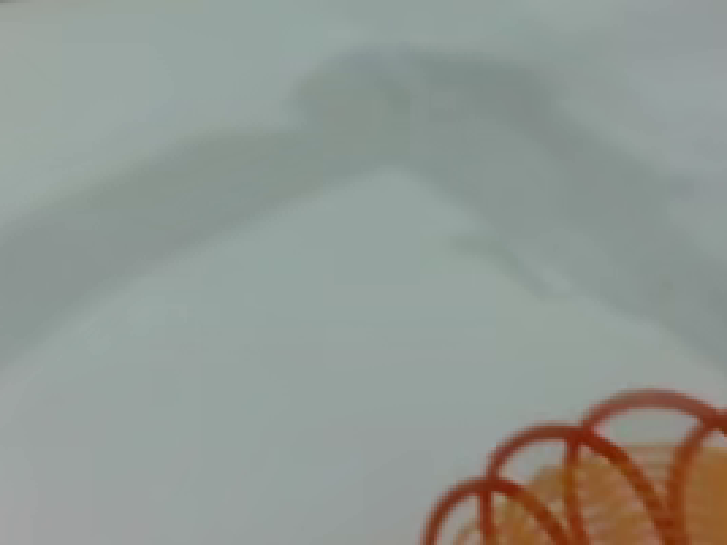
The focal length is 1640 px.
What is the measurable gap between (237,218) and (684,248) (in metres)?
0.154

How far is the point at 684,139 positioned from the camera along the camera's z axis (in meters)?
0.603

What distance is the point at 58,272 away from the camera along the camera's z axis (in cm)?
55.2

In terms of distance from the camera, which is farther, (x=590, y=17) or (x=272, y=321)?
(x=590, y=17)

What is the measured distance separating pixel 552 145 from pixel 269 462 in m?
0.196

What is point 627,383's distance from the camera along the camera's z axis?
0.488 m

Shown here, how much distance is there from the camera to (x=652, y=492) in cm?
37.7

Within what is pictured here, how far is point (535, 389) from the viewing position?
0.488 metres

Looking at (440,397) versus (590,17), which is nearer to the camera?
(440,397)

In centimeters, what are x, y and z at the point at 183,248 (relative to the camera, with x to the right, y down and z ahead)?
(-6.2, -0.8, 56.1)

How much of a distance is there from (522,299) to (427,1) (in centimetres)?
22.6

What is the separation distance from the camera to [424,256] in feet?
1.799

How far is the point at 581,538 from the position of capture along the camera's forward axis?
1.224 ft

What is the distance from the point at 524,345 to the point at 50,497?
150mm

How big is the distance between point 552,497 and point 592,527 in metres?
0.012

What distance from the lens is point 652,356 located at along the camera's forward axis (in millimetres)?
498

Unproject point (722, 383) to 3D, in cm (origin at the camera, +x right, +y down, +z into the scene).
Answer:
(10.6, 3.3, 48.6)

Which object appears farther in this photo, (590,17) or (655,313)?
(590,17)

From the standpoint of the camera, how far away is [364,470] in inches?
18.20

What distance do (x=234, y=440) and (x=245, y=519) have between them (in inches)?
1.32

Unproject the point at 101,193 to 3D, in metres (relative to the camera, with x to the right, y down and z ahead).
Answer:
(-0.095, -0.028, 0.593)
